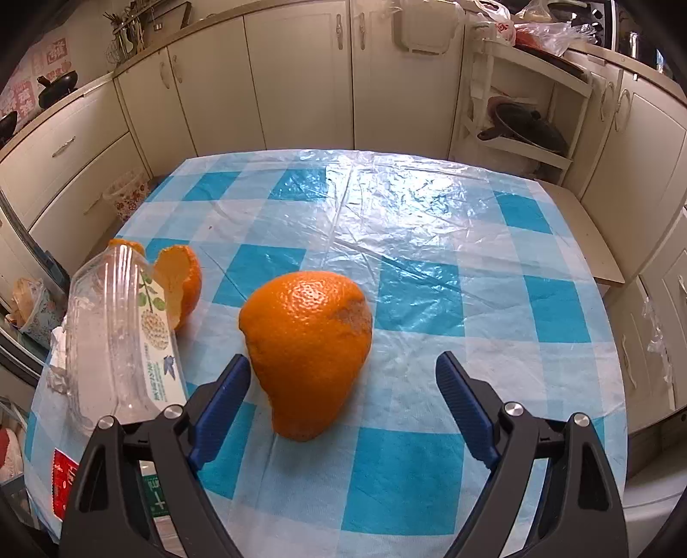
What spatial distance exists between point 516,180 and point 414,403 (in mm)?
281

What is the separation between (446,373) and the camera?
103 mm

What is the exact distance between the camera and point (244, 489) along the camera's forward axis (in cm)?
9.7

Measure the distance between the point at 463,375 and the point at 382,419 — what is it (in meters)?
0.05

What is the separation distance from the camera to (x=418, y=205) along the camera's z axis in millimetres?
217

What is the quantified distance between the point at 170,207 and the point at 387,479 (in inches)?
12.35

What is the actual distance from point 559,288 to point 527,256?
39mm

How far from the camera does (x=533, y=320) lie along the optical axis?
5.73 inches

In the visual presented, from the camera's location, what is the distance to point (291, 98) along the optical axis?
774mm

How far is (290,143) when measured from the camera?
3.074 feet

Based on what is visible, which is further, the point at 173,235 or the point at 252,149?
the point at 252,149

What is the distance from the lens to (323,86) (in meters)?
0.73

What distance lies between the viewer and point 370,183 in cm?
24.0

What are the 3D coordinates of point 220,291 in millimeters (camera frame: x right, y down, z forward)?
(-87, 2, 171)

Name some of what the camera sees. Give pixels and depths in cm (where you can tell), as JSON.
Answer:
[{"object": "bottle", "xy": [112, 335]}, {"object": "large orange peel", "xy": [307, 348], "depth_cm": 10.7}]

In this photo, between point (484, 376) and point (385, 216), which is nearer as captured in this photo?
point (484, 376)

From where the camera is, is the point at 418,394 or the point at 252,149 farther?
the point at 252,149

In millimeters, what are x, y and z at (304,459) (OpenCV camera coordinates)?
(-20, 84, 109)
